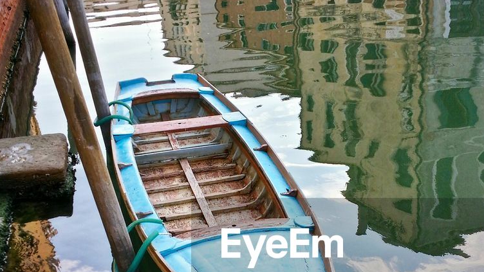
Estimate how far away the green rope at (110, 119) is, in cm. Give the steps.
Edge pixels: (93, 122), (130, 119)
Real size ≈ 32.7 cm
Apparent size = √((130 − 93)² + (122 − 119)²) = 37 px
Focal length ≈ 730 px
Depth = focal length × real size / apparent size = 730 × 32.7 / 37 = 645.2 cm
